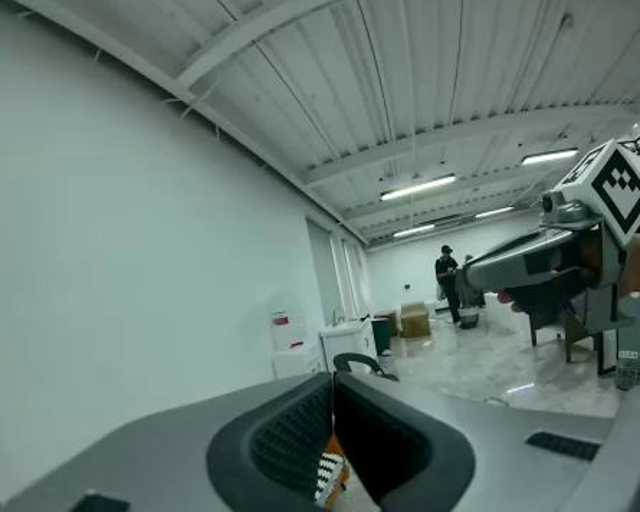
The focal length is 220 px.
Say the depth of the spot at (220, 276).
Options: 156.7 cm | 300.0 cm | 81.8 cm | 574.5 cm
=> 156.7 cm
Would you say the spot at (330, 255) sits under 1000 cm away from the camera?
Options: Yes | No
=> Yes
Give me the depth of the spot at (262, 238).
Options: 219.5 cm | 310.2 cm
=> 219.5 cm
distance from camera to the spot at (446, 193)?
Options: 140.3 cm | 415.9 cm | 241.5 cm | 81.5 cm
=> 415.9 cm
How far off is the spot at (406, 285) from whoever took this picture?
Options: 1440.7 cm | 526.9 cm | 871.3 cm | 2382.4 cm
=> 526.9 cm
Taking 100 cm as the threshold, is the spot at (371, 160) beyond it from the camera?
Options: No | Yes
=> Yes
